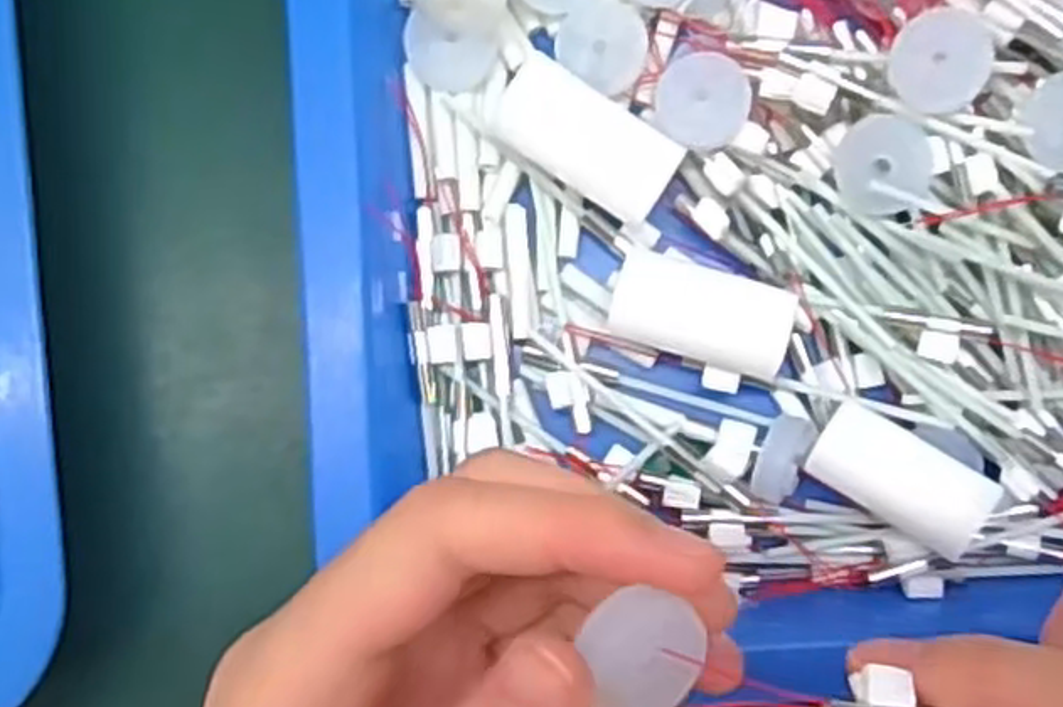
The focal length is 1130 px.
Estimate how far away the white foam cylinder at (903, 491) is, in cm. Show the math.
Opposite edges: (821, 429), (982, 532)
Physical size ≈ 4.3 cm
Size in pixels = √((982 - 821)² + (532 - 429)²) = 191 px
Distance from the camera = focal length · physical size / size in pixels = 1130 · 4.3 / 191 = 25.4 cm
